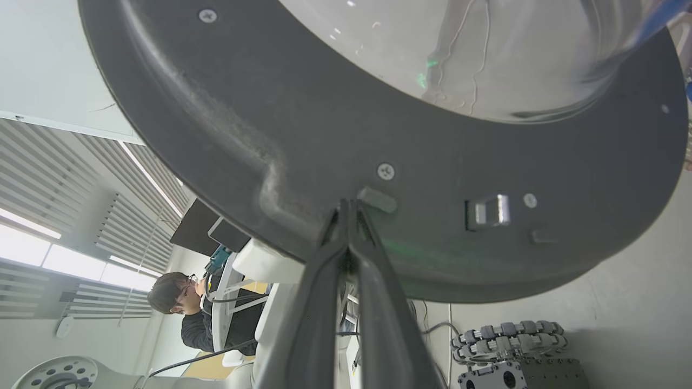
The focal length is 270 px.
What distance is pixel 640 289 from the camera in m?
0.413

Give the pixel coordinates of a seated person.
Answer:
[178,308]

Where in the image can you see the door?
(270, 119)

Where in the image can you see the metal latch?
(490,210)
